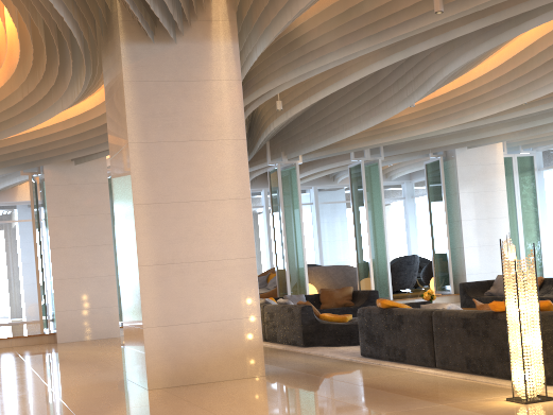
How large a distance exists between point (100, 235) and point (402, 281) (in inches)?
358

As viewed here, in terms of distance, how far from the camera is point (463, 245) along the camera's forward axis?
2151cm

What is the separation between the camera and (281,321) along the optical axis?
529 inches

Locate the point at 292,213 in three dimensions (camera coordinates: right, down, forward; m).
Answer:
(0.36, 0.15, 21.06)

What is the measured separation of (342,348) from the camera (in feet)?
39.7

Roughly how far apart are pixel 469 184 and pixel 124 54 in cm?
1349

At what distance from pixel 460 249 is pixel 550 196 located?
290cm

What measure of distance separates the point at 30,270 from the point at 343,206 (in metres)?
9.53

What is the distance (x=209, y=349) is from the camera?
379 inches

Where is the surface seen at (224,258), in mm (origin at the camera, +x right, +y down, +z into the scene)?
(-541, 532, 9776)

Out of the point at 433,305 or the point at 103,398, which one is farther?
the point at 433,305

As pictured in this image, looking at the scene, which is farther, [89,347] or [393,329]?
[89,347]

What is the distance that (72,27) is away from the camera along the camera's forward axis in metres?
9.04

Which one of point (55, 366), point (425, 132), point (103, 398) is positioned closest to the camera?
point (103, 398)

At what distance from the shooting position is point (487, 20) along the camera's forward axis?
33.1 feet

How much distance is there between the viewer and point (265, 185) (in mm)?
27694

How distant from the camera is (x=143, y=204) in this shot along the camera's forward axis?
9.55m

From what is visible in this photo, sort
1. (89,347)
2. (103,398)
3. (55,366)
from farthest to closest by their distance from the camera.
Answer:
1. (89,347)
2. (55,366)
3. (103,398)

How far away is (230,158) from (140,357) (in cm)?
227

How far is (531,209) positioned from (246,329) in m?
14.5

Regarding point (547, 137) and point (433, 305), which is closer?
point (433, 305)

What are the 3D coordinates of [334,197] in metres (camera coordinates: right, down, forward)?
(1.79, -0.28, 28.91)

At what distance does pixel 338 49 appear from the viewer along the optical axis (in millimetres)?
11122
